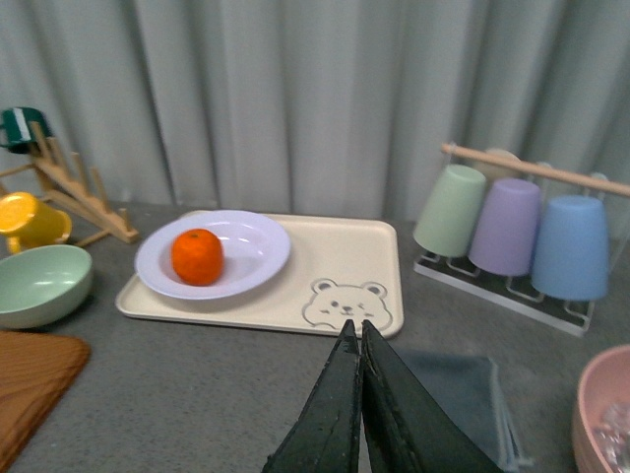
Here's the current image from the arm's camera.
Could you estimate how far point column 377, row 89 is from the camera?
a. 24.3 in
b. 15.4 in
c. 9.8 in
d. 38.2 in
a. 24.3 in
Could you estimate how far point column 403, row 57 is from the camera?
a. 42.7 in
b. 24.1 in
b. 24.1 in
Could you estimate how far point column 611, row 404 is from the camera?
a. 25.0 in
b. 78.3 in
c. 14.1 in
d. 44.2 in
c. 14.1 in
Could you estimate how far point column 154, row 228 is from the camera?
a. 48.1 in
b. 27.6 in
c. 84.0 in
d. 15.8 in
b. 27.6 in
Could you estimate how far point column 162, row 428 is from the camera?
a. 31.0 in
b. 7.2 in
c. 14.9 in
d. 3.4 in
c. 14.9 in
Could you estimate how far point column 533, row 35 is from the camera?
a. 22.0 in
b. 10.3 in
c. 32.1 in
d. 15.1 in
a. 22.0 in
